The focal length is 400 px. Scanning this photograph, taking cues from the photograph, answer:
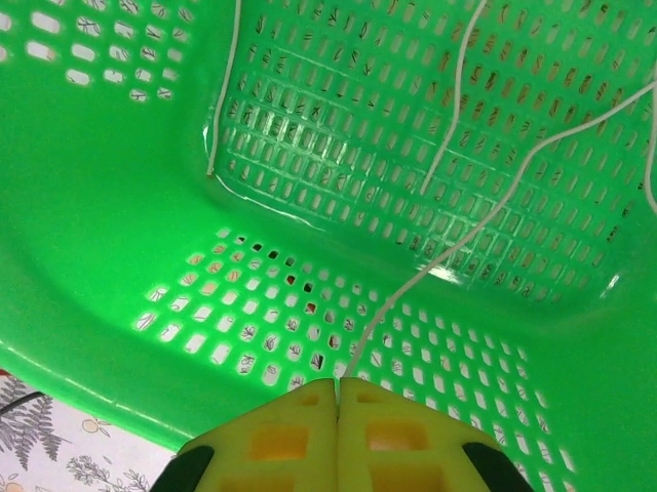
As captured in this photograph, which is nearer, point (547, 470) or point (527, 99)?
point (547, 470)

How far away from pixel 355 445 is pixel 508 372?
0.107 m

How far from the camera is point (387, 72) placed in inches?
6.24

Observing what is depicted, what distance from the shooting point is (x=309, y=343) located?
0.126 meters

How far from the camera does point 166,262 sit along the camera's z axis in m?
0.131

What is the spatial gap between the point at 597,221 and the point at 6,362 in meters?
0.201

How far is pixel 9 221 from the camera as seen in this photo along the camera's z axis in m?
0.099

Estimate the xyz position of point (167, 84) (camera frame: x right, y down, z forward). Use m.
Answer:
(-0.061, -0.060, 0.148)

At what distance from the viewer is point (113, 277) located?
0.113 meters

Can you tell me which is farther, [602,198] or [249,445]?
[602,198]

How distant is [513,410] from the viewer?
13.4 cm

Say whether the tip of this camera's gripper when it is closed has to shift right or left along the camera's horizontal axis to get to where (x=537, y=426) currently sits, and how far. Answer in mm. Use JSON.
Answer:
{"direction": "right", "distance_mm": 67}

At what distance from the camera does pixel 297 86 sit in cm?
16.2

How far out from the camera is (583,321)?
16.9 cm

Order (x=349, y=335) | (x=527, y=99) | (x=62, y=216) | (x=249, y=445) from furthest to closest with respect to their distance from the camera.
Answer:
(x=527, y=99)
(x=349, y=335)
(x=62, y=216)
(x=249, y=445)

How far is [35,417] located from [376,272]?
199 millimetres

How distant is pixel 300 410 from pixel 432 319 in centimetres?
9.7

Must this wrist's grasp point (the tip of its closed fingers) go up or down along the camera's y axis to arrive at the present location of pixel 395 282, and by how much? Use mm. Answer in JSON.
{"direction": "up", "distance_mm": 20}

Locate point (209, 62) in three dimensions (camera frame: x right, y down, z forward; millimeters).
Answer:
(-48, -73, 158)

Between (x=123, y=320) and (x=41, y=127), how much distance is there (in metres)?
0.057

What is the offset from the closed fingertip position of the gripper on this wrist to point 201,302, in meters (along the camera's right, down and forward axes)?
(-0.041, -0.018, 0.029)

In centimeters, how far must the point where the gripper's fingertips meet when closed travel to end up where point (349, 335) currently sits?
4.2

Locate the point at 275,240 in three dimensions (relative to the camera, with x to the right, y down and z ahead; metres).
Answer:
(-0.023, -0.002, 0.168)

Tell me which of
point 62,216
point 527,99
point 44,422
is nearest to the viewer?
point 62,216

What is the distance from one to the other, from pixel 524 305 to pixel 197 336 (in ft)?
0.447

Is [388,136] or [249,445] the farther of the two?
[388,136]

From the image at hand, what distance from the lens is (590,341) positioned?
164mm
